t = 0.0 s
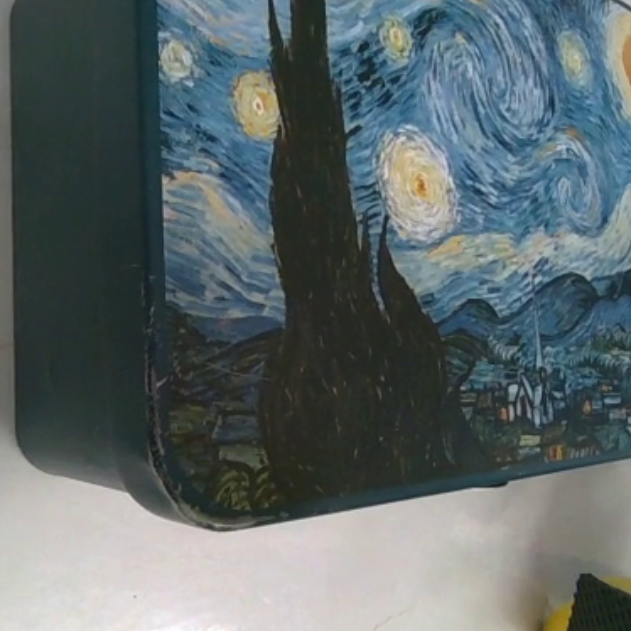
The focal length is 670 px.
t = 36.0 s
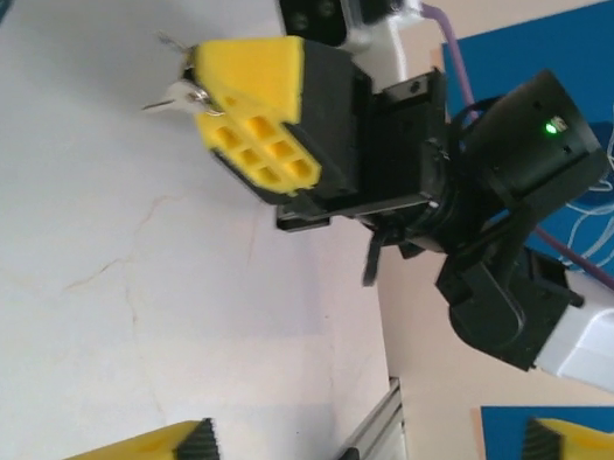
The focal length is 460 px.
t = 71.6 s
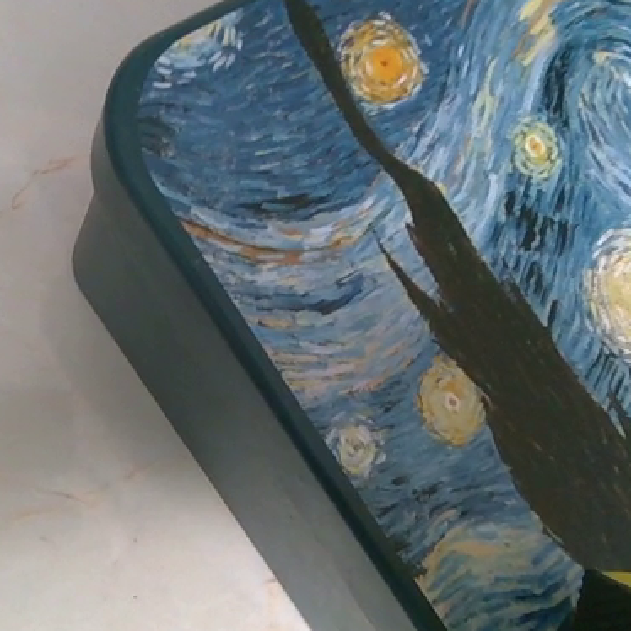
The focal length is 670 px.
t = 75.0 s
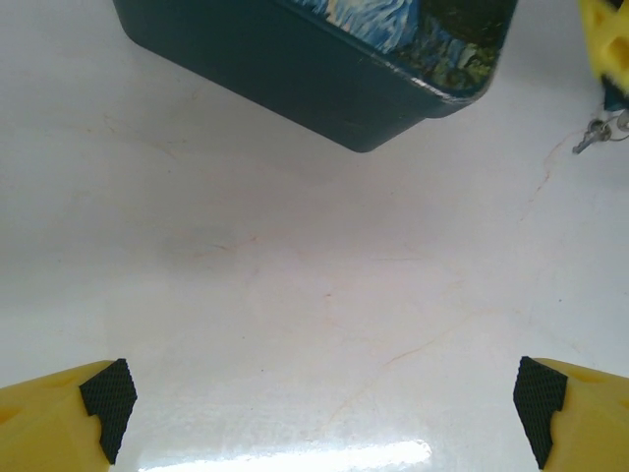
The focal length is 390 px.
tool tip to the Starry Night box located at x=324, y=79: 9 cm
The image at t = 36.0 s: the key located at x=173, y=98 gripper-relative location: left by 7 cm, up by 5 cm, forward by 11 cm
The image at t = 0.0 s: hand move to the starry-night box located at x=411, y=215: right by 3 cm, up by 4 cm, forward by 6 cm
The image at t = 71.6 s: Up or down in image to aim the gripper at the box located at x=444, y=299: up
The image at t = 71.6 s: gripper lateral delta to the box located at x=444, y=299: right by 3 cm
